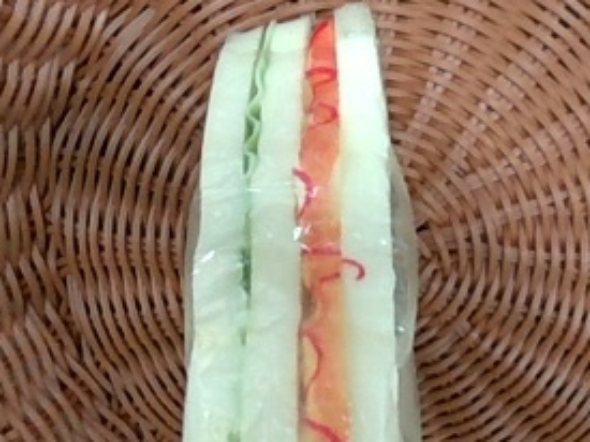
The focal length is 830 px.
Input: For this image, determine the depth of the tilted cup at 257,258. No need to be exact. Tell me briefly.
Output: I can't spot any tilted cup.
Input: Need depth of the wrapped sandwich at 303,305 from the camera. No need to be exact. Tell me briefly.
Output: 193 mm or so.
